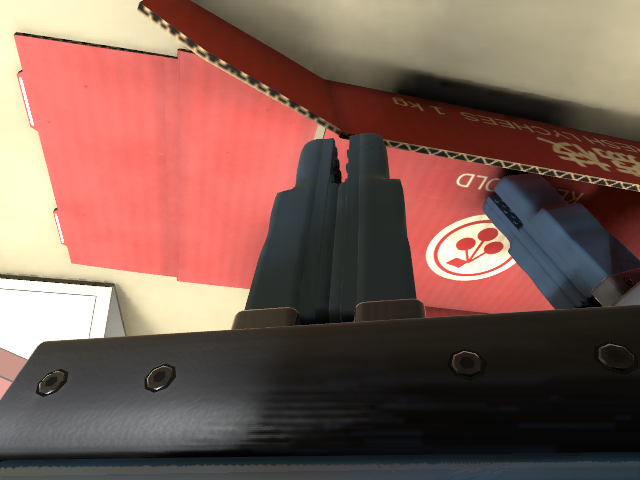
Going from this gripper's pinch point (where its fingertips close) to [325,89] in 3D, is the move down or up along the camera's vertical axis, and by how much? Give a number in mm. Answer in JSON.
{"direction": "up", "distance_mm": 43}

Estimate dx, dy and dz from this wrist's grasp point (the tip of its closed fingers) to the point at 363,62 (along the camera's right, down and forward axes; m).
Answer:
(0.011, -0.060, 0.059)

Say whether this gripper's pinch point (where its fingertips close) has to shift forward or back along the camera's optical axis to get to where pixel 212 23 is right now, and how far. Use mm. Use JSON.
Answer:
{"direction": "forward", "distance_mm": 27}

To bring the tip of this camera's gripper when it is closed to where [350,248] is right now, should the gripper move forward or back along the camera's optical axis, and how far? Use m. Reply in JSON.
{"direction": "back", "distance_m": 0.053}

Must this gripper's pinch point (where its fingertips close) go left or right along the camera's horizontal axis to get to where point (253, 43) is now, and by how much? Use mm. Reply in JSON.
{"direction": "left", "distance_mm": 37}

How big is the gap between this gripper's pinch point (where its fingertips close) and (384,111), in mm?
55

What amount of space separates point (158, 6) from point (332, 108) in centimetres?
7.0

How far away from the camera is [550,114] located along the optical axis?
23.4 cm

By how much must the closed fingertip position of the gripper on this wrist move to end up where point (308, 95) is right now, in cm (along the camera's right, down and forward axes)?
(-1.4, -3.3, 2.3)

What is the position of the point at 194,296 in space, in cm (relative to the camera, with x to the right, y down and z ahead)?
(-9.2, 4.1, 33.7)

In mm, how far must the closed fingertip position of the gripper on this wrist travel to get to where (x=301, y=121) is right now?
87

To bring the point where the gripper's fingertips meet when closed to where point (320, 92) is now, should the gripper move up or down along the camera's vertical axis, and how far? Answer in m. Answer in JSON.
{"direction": "up", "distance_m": 0.039}

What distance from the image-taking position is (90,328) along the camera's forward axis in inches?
12.16

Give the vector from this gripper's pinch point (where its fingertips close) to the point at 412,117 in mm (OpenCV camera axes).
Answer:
(30, -30, 42)

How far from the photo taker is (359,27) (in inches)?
7.82

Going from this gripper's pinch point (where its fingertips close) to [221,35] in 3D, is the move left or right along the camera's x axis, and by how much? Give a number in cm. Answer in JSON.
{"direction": "left", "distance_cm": 4.6}

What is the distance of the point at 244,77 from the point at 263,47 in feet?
0.156

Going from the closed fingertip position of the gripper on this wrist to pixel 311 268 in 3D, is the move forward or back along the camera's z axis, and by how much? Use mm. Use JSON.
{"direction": "back", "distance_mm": 56}

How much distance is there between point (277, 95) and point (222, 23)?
2.16 inches

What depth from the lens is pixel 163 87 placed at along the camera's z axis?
21.3 centimetres
